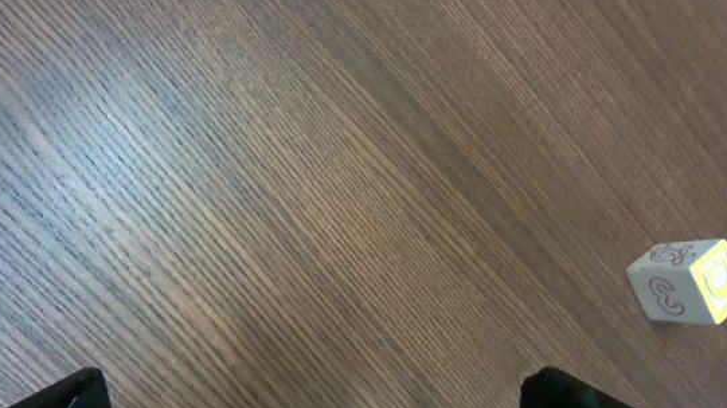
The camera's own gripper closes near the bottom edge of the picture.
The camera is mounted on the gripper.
Input: left or right of the jaws: the cube at (688,282)
Output: right
Input: How far does the hand have to reach forward to get level with the cube at (688,282)? (in millimeters)
Output: 96 millimeters
